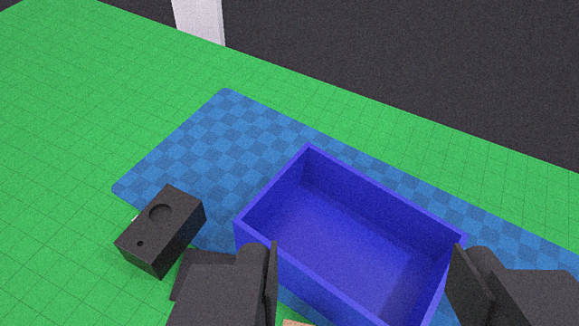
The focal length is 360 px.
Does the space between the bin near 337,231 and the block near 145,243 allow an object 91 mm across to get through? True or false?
False
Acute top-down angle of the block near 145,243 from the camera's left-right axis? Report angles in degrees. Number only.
63
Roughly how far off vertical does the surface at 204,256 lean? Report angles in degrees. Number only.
90
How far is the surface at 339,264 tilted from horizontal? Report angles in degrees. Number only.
0
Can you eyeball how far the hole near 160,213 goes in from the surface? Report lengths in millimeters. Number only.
7
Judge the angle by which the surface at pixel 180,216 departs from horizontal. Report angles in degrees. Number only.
1
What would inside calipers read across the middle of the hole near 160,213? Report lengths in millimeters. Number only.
26
